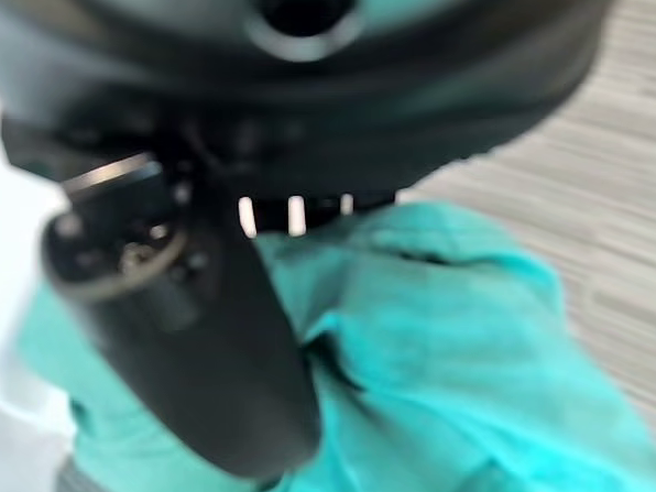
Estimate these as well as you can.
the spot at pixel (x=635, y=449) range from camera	7.8 centimetres
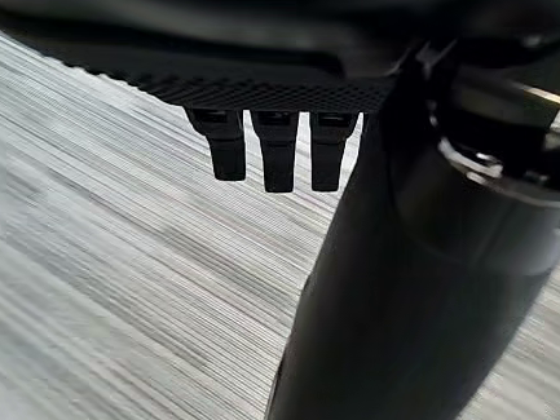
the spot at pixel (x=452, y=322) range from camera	7.0 centimetres
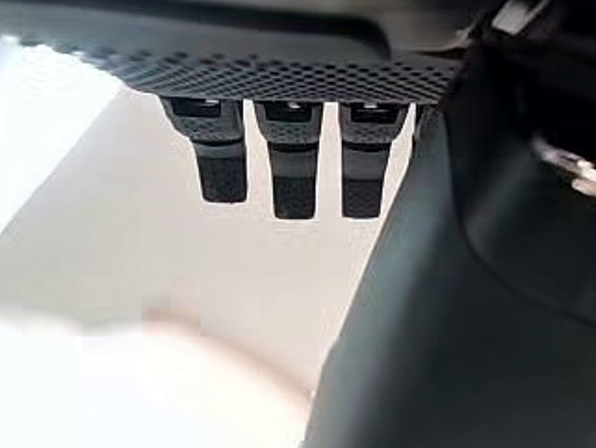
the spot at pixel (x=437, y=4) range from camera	5.6 centimetres
